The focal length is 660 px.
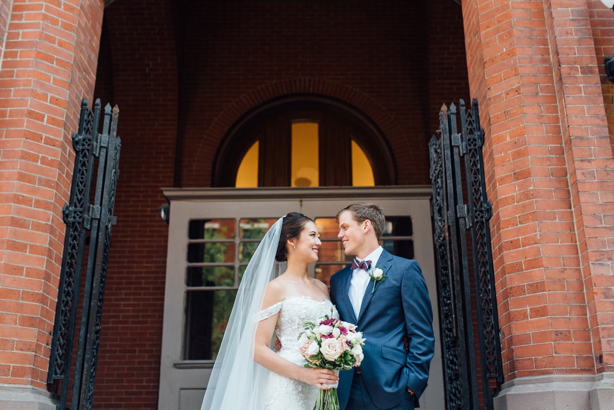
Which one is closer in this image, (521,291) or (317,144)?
(521,291)

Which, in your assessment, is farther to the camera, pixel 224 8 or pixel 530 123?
pixel 224 8

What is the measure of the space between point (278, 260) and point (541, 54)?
8.26 feet

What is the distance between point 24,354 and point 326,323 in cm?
210

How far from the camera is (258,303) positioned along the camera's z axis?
4358mm

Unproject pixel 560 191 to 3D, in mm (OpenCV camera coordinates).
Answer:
(1779, -95, 4595)

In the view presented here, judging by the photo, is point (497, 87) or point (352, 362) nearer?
point (352, 362)

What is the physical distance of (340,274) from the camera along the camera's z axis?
4338 millimetres

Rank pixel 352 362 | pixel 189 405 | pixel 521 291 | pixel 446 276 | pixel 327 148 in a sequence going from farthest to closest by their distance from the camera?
1. pixel 327 148
2. pixel 189 405
3. pixel 446 276
4. pixel 521 291
5. pixel 352 362

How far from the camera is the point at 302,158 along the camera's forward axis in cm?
994

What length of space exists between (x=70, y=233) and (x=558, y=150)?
3.61 m

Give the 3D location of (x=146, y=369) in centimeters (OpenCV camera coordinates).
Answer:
(-211, 215, 882)

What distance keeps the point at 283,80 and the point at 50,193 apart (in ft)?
19.0

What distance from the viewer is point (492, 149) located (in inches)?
191

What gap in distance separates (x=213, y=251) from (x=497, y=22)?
16.9 ft

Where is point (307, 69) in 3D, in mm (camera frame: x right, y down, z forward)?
(1, -2073, 10148)

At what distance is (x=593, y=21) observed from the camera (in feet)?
17.0

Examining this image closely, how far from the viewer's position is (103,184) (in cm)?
514

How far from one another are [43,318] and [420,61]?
7.23 m

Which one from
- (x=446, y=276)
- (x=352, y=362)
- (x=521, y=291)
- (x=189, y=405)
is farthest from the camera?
(x=189, y=405)

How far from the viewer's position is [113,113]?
17.8 ft

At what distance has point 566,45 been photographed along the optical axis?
16.0ft

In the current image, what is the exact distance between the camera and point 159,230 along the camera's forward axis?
9360 mm
